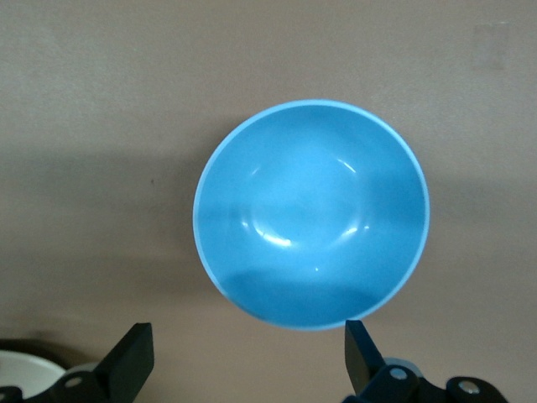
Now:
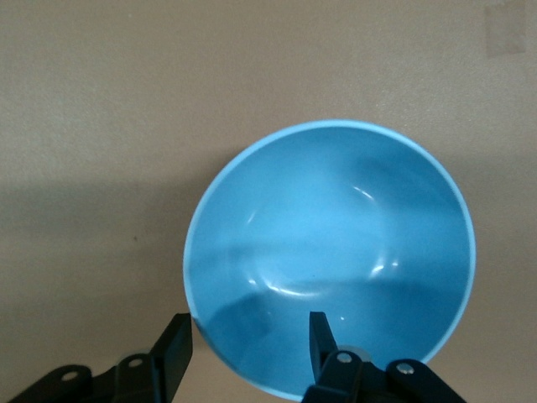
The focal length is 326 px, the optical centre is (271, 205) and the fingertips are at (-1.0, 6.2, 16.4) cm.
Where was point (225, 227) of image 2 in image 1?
[231, 181]
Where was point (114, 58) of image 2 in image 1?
[155, 25]
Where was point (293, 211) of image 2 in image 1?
[288, 174]
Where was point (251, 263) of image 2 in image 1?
[248, 216]
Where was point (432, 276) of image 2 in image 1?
[393, 242]
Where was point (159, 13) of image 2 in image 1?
out of view
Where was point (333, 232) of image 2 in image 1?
[319, 196]
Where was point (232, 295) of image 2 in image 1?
[232, 243]
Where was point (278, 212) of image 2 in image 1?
[275, 173]
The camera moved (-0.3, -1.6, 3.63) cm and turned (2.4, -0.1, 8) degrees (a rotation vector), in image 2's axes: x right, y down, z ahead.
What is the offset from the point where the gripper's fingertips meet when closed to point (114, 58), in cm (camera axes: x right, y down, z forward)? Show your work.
Same point in image 1: (155, 25)
Lens distortion: small
Corrected for the turn = (155, 25) rotated by (-2.4, 0.1, -8) degrees = (136, 60)
Parallax in x = 136 - 114 = 22 px
Pixels from centre = 136 - 271 = -135 px
Depth = (focal length · move right - pixels from centre · move ahead) / parallax = (326 · (-0.3) - (-135) · 3.63) / 22 = (-97.8 - (-490.05)) / 22 = 392.25 / 22 = 17.8 cm
Right of the camera = (x - centre x) · depth / focal length = (114 - 271) · 17.8 / 326 = -8.6 cm
Down from the camera = (y - centre y) · depth / focal length = (58 - 205) · 17.8 / 326 = -8.0 cm
Offset = (right, down, depth) - fingertips = (-8.6, -8.0, 17.8) - (-1.0, 6.2, 16.4) = (-7.6, -14.2, 1.4) cm
Between the fingers? no
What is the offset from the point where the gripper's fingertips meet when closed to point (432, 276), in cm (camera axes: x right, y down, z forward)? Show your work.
Same point in image 1: (393, 242)
Lens distortion: small
Corrected for the turn = (393, 242) rotated by (-2.4, 0.1, -8) degrees = (399, 238)
Parallax in y = 238 - 276 = -38 px
Pixels from centre = 238 - 205 = 33 px
Depth = (focal length · move down - pixels from centre · move ahead) / parallax = (326 · (-1.6) - 33 · 3.63) / (-38) = (-521.6 - 119.79) / (-38) = -641.39 / (-38) = 16.9 cm
Right of the camera = (x - centre x) · depth / focal length = (432 - 271) · 16.9 / 326 = 8.3 cm
Down from the camera = (y - centre y) · depth / focal length = (276 - 205) · 16.9 / 326 = 3.7 cm
Offset = (right, down, depth) - fingertips = (8.3, 3.7, 16.9) - (-1.0, 6.2, 16.4) = (9.3, -2.5, 0.5) cm
Between the fingers? no
